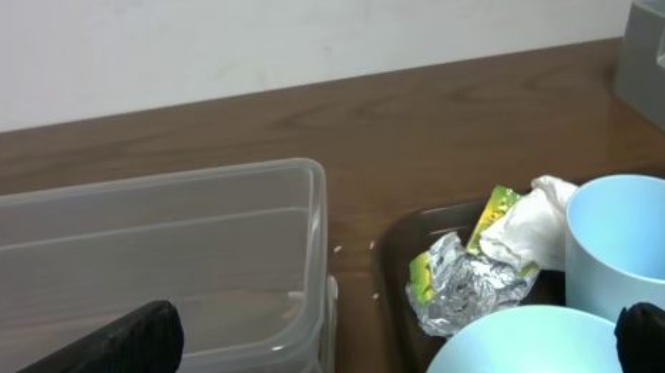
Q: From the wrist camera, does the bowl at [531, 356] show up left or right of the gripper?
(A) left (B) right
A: B
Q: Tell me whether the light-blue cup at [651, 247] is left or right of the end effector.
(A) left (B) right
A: B
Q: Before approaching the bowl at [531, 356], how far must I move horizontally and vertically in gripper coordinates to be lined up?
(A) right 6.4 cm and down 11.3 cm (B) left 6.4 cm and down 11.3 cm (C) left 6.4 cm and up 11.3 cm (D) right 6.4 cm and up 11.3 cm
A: A
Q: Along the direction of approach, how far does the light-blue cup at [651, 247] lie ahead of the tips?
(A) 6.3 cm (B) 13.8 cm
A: B
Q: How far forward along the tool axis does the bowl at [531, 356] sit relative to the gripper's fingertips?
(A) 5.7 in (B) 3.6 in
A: B
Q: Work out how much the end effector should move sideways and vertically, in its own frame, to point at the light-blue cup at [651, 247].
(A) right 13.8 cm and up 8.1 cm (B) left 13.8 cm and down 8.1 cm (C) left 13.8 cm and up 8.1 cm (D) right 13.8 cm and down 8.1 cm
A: D
